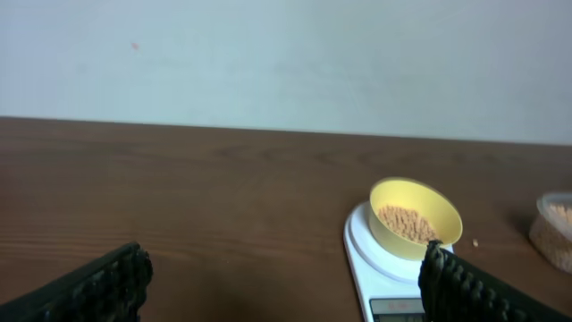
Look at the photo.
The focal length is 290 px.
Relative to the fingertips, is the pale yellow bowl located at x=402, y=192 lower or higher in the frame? The pale yellow bowl located at x=402, y=192 is higher in the frame.
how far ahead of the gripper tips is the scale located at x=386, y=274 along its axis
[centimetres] To be level with the scale located at x=386, y=274, the gripper must still advance 19.1 centimetres.
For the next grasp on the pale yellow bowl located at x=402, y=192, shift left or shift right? With the gripper as reference, the pale yellow bowl located at x=402, y=192 sits to the right.
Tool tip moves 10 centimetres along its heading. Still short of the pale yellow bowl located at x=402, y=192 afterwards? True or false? True.
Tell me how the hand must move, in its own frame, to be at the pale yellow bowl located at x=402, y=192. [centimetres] Using the gripper's own axes, the move from the fingertips to the pale yellow bowl located at x=402, y=192 is 17.0 centimetres right, 15.9 centimetres down and 29.7 centimetres forward.
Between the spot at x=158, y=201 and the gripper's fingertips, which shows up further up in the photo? In the photo, the spot at x=158, y=201 appears further up.
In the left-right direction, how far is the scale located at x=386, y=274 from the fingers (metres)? To be in line with the scale located at x=386, y=274, the fingertips should slide 0.123 metres right.
